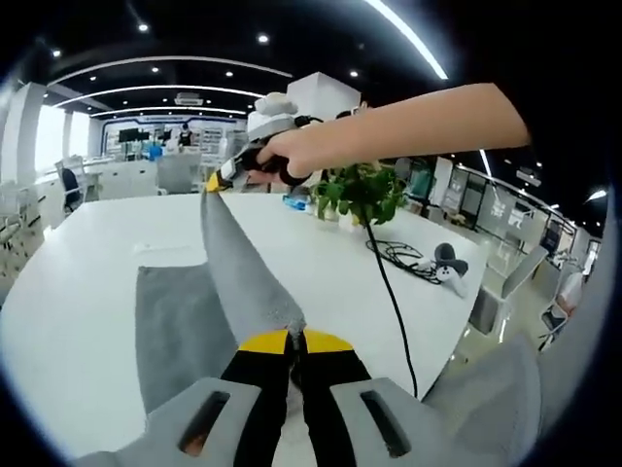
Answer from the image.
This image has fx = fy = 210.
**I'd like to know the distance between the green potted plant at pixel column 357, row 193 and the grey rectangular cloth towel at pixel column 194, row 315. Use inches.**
25.1 in

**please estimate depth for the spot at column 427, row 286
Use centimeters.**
52.5 cm

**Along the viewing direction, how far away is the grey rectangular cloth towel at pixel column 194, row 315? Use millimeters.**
285 mm

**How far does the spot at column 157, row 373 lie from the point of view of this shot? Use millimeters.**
173 mm

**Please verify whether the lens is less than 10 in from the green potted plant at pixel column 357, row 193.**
nope

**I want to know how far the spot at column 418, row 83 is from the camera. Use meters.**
2.402 m

